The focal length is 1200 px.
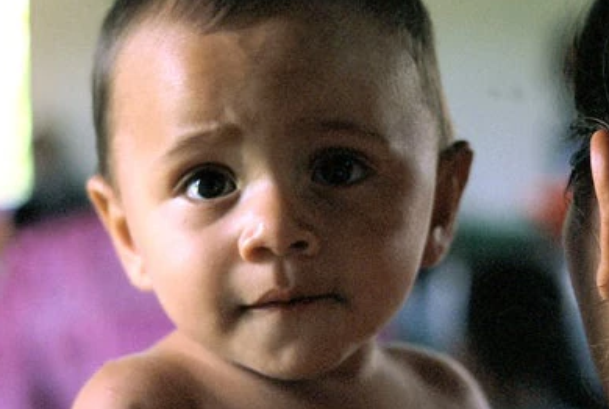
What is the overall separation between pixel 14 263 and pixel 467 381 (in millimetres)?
327

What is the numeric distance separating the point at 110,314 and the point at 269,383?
273 mm

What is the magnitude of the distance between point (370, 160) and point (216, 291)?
3.7 inches

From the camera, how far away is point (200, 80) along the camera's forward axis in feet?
1.73

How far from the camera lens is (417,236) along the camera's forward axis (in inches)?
22.6

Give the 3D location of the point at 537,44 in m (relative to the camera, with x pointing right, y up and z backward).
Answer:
(0.15, 0.10, -0.77)

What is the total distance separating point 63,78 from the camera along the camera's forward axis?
2.06ft

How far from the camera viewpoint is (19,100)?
64 centimetres

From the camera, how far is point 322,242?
1.75 ft

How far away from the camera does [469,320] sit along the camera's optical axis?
922 millimetres

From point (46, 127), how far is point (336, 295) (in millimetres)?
196

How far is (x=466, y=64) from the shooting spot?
695 mm

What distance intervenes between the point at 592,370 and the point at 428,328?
21 centimetres

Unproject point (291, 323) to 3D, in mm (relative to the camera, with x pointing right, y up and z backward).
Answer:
(-6, -54, -537)

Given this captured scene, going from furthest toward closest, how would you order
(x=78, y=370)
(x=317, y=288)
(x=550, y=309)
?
(x=550, y=309) > (x=78, y=370) > (x=317, y=288)

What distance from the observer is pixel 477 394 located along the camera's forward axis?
2.18ft

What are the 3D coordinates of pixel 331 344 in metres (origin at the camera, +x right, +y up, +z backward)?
(0.01, -0.06, -0.55)

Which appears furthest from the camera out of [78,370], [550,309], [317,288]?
[550,309]

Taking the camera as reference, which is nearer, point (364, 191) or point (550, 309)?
point (364, 191)

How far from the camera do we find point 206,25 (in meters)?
0.54

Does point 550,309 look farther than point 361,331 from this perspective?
Yes

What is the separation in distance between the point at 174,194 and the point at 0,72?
15cm

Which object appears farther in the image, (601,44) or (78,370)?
(78,370)
